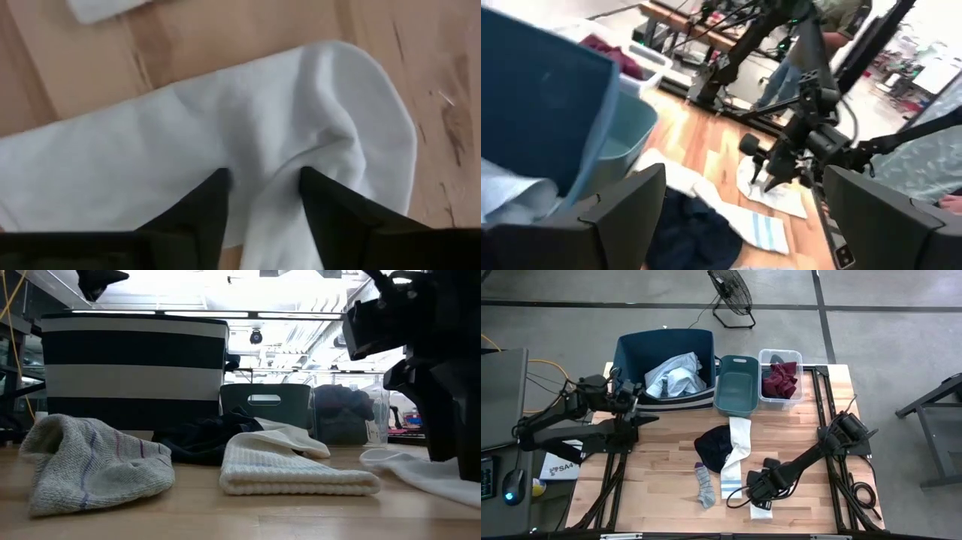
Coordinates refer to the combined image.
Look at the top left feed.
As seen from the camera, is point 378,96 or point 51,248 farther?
point 378,96

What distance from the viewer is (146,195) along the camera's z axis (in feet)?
0.361

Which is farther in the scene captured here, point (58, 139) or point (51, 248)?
point (58, 139)

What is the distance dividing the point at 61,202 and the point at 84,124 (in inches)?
1.61

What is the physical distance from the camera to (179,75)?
9.3 centimetres

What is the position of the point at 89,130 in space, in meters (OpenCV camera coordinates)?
(-0.065, -0.002, 0.102)

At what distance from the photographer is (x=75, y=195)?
109 mm

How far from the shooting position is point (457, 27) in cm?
9.1

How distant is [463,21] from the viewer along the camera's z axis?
3.57 inches

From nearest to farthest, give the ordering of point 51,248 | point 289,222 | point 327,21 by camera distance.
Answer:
1. point 51,248
2. point 327,21
3. point 289,222

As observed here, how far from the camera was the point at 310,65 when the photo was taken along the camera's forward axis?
92mm

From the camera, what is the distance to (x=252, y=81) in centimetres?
9.1

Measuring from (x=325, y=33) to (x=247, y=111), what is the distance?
0.041 m

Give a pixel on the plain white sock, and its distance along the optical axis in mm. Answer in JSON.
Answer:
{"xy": [225, 119], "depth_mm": 95}

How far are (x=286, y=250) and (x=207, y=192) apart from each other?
5.7 centimetres

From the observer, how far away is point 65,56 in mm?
93

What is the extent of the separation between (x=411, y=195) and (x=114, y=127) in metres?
0.132

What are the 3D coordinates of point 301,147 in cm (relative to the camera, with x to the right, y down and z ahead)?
(2.4, 0.4, 10.0)
